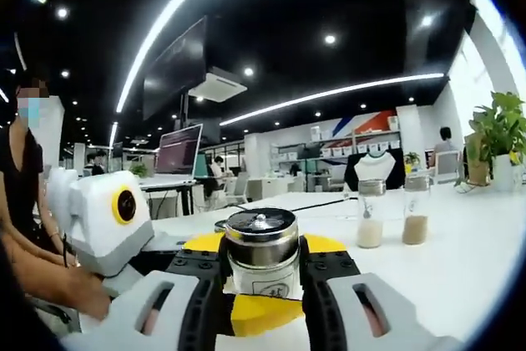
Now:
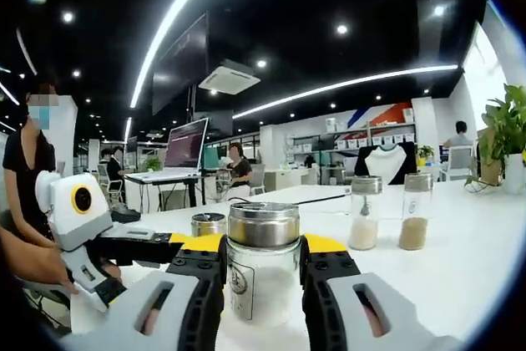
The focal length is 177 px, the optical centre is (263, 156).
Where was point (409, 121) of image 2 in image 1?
[394, 129]
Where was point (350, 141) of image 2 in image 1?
[335, 149]
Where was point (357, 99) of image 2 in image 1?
[342, 107]
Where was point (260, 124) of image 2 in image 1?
[245, 132]
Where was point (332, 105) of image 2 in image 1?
[317, 114]
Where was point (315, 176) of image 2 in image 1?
[301, 184]
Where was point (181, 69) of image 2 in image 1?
[175, 75]
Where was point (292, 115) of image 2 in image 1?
[277, 124]
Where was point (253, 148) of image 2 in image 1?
[237, 156]
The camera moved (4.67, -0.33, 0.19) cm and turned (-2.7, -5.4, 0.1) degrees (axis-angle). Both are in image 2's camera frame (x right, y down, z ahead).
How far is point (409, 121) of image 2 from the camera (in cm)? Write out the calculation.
Match in image 1: (394, 129)
Lens distortion: too large to triangulate
Depth by eye: about 336.0 cm
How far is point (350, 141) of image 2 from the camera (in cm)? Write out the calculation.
Match in image 1: (335, 149)
Lens distortion: too large to triangulate
Depth by eye: about 463.8 cm
